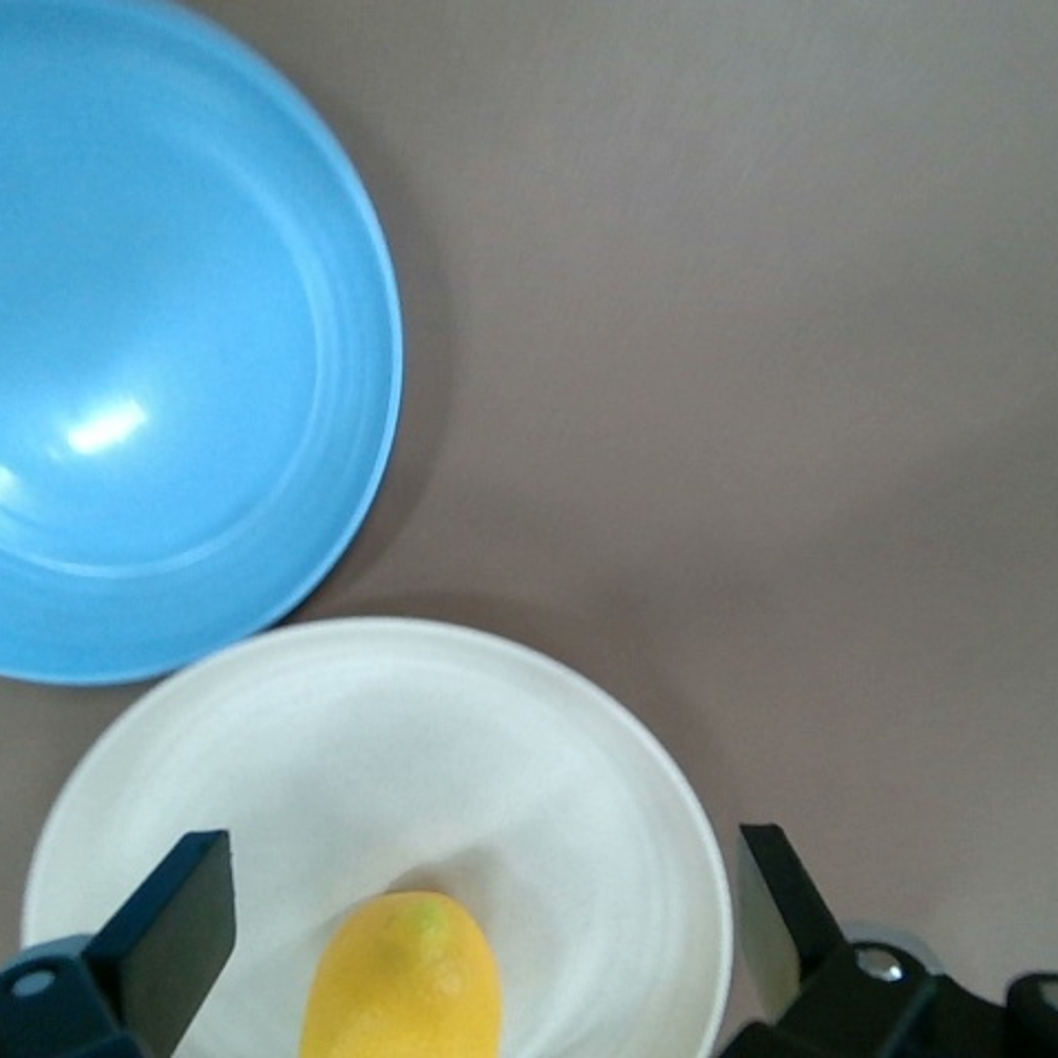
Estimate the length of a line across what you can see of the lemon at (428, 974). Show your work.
Physical size ≈ 5.6 cm
Endpoints: (314, 974), (498, 974)
Apparent size = 498 − 314 = 184 px
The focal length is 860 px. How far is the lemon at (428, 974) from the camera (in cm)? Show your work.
Distance = focal length × physical size / apparent size = 860 × 5.6 / 184 = 26.2 cm
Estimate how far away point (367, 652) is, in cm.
27.5
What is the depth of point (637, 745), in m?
0.269
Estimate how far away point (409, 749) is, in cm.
28.7
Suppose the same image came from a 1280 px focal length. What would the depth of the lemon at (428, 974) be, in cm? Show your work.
Distance = focal length × physical size / apparent size = 1280 × 5.6 / 184 = 39.0 cm
